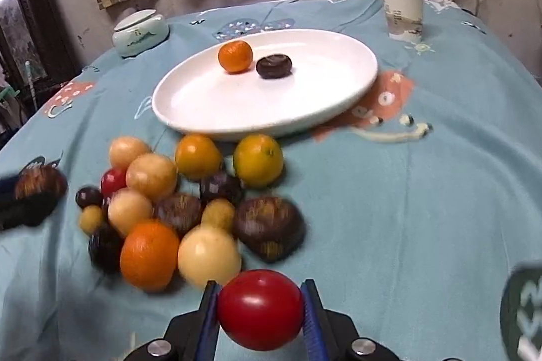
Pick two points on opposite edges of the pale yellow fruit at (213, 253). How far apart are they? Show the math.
Actual span ≈ 3.7 cm
Endpoints: (177, 261), (237, 249)
Span in the image = sqrt((237 - 177)^2 + (261 - 249)^2) = 61 px
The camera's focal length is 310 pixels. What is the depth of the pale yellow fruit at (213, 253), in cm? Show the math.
Depth = focal length * actual span / span in the image = 310 * 3.7 / 61 = 18.8 cm
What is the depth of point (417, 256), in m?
0.172
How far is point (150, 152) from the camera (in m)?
0.277
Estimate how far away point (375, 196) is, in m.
0.208
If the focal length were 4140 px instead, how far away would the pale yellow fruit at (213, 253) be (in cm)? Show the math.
Depth = focal length * actual span / span in the image = 4140 * 3.7 / 61 = 251.1 cm
